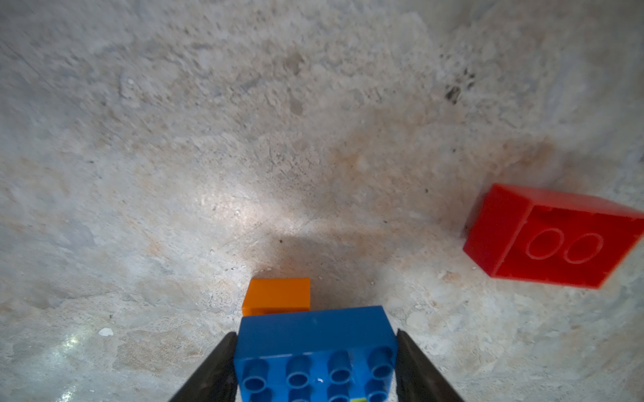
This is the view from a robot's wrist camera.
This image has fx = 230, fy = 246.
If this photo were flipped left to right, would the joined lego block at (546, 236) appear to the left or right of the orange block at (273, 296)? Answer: left
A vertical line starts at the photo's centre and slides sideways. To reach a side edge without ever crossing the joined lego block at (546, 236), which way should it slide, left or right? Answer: left
